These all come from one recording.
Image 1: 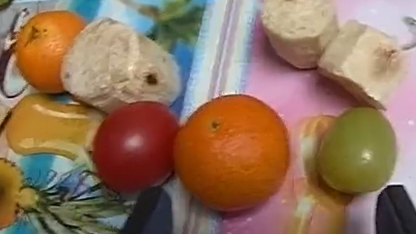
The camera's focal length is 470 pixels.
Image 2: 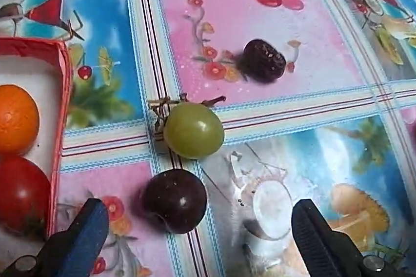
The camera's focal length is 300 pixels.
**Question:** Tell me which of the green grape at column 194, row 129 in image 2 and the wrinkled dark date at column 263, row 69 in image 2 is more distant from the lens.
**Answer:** The wrinkled dark date

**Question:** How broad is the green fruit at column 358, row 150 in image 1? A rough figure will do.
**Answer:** Around 23 millimetres

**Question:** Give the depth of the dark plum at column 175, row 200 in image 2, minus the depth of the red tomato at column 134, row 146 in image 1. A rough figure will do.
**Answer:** -23 millimetres

